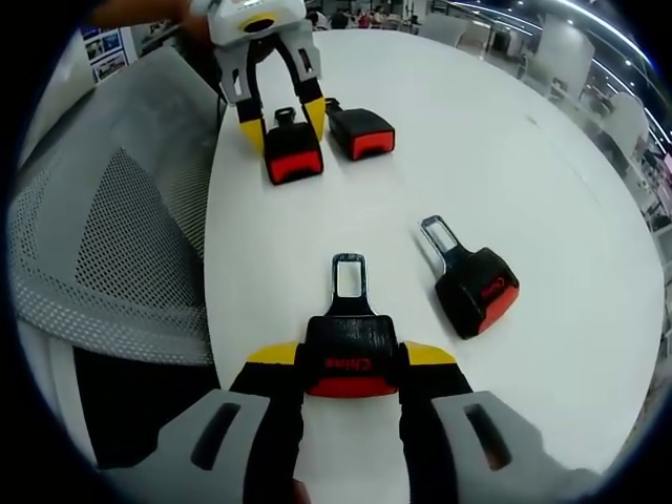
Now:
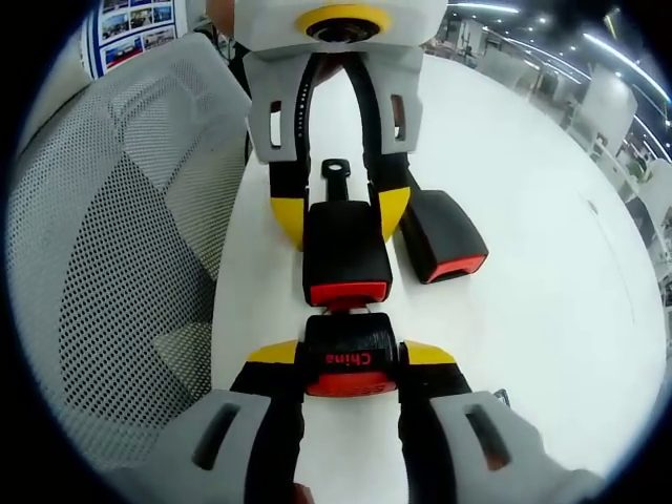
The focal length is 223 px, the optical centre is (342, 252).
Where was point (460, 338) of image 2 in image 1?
[389, 194]
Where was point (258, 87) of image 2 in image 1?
[224, 64]
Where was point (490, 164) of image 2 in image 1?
[414, 98]
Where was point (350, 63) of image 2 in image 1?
[276, 45]
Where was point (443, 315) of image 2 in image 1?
[371, 182]
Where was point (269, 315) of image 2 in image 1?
[245, 204]
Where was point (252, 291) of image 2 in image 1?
[232, 195]
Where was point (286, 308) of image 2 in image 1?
[256, 197]
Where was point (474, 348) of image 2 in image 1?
[403, 199]
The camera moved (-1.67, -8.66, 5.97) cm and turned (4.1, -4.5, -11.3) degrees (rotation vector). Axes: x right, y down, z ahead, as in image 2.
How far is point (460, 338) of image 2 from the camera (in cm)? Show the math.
In image 1: (389, 194)
Lens distortion: too large to triangulate
Depth by eye ≈ 12.9 cm
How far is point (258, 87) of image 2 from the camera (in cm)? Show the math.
In image 1: (224, 64)
Lens distortion: too large to triangulate
Depth by eye ≈ 8.5 cm
